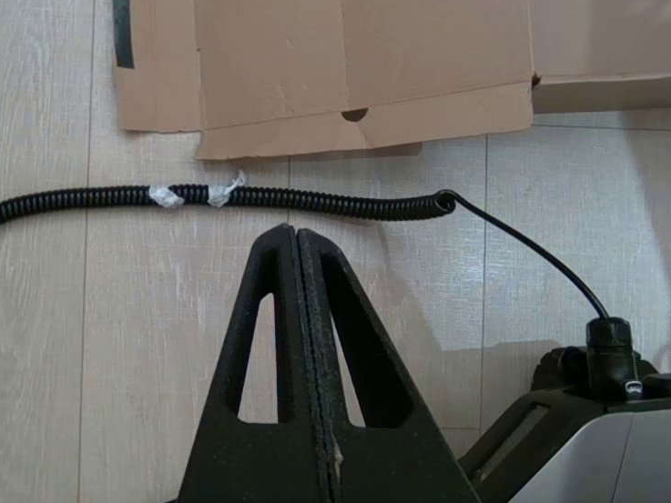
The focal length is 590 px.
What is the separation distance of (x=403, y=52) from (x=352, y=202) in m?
0.146

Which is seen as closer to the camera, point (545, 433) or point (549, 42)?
point (545, 433)

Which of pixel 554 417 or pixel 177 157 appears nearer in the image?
pixel 554 417

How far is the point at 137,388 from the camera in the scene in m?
0.585

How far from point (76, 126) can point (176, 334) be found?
239 millimetres

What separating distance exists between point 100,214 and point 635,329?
573 mm

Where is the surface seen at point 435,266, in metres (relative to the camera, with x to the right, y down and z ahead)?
(0.101, 0.017, 0.640)

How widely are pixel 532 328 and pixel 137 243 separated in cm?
42.2

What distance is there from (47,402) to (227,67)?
1.285 feet

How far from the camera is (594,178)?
2.206ft

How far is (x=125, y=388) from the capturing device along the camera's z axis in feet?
1.912

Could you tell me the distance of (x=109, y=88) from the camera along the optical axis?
0.592 meters

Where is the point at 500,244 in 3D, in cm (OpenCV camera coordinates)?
(16.8, -0.7, 65.2)

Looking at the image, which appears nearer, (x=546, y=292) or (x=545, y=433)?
(x=545, y=433)

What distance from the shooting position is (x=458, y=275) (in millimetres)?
644

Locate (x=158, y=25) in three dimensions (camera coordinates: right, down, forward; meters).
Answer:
(-0.184, -0.235, 0.600)

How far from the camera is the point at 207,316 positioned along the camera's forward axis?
0.599 meters

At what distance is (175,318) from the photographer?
594 millimetres

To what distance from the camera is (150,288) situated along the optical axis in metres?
0.591

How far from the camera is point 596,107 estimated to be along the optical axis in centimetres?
65.0

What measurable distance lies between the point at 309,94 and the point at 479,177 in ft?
0.664
